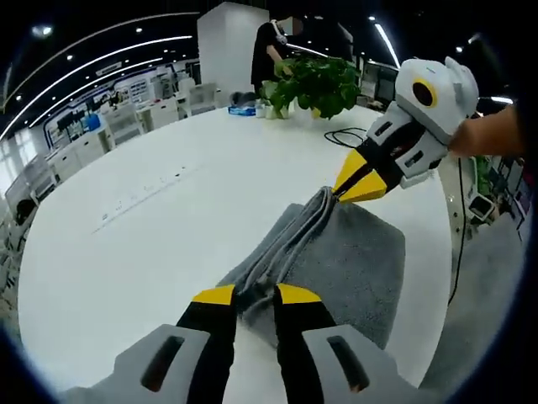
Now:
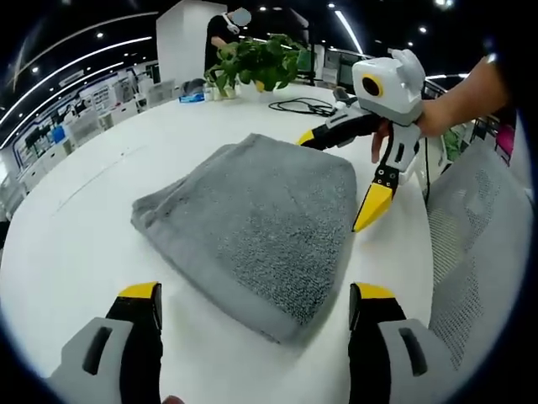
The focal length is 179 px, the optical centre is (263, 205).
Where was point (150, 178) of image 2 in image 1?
[220, 219]
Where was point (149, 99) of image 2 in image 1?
[189, 99]
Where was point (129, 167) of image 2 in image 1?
[190, 196]
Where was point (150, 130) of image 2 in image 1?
[204, 147]
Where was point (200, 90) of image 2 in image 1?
[252, 104]
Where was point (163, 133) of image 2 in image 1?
[221, 156]
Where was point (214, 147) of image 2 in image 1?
[284, 191]
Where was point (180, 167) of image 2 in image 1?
[253, 212]
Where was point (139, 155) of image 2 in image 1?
[198, 181]
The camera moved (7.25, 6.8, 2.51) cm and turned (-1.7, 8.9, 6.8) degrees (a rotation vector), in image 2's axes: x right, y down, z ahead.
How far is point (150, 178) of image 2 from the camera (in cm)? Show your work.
In image 1: (220, 219)
Lens distortion: too large to triangulate
Depth ~ 24.0 cm
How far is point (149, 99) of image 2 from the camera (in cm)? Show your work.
In image 1: (189, 99)
Lens distortion: too large to triangulate
Depth ~ 182.2 cm
